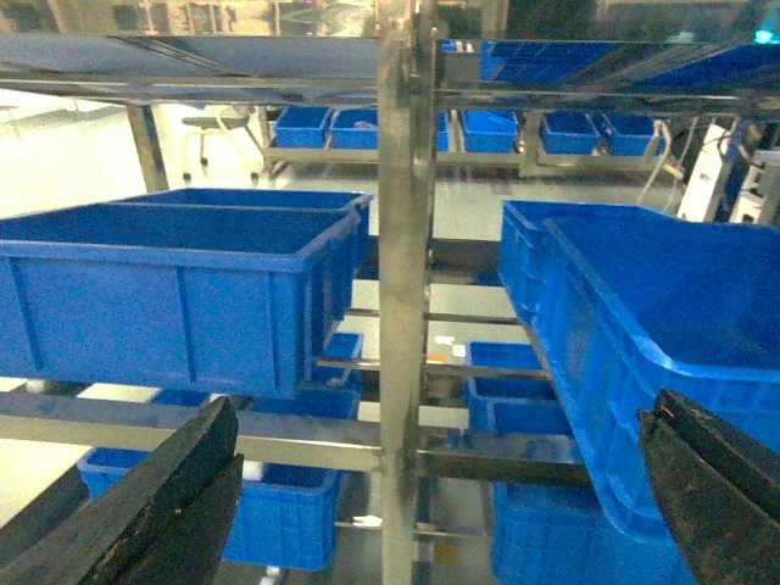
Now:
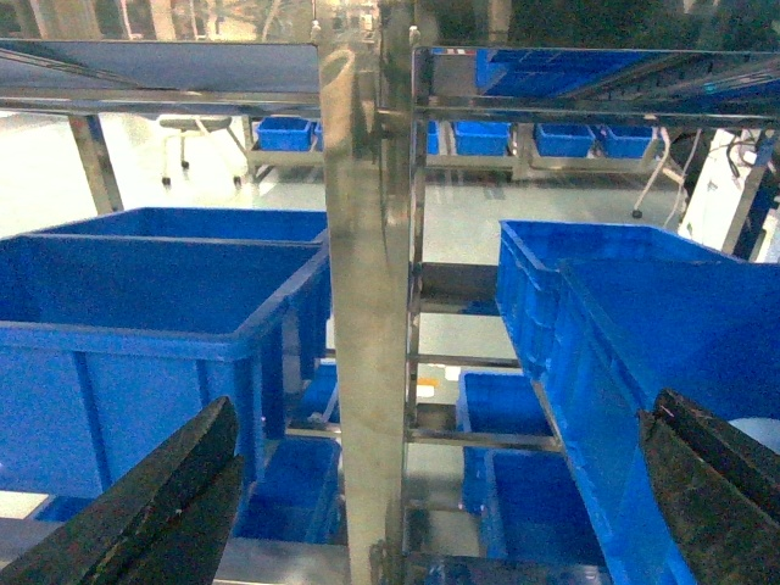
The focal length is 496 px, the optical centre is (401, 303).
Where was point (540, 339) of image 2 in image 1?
[532, 289]
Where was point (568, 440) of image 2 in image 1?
[551, 359]
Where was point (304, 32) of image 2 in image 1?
[369, 30]
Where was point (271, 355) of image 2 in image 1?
[317, 281]
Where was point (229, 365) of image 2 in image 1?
[292, 276]
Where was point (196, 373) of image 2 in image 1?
[267, 283]
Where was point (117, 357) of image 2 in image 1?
[208, 272]
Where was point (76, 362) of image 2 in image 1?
[177, 275]
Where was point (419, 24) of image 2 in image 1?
[438, 26]
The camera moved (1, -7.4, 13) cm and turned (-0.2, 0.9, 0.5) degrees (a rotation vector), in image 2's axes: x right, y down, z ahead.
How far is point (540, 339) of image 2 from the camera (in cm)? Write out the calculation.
Match in image 1: (532, 289)
Lens distortion: small
Corrected for the turn = (532, 289) rotated by (0.2, -0.9, -0.5) degrees = (524, 286)
Parallax in y = 286 - 339 = -53 px
Pixels from centre = 286 - 303 = -17 px
Depth = (focal length * move down - pixels from centre * move ahead) / parallax = (496 * (-7.4) - (-17) * 13) / (-53) = (-3670.4 - (-221)) / (-53) = -3449.4 / (-53) = 65.1 cm
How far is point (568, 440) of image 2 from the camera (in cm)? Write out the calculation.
Match in image 1: (551, 359)
Lens distortion: small
Corrected for the turn = (551, 359) rotated by (0.2, -0.9, -0.5) degrees = (543, 356)
Parallax in y = 356 - 440 = -84 px
Pixels from centre = 356 - 303 = 53 px
Depth = (focal length * move down - pixels from centre * move ahead) / parallax = (496 * (-7.4) - 53 * 13) / (-84) = (-3670.4 - 689) / (-84) = -4359.4 / (-84) = 51.9 cm
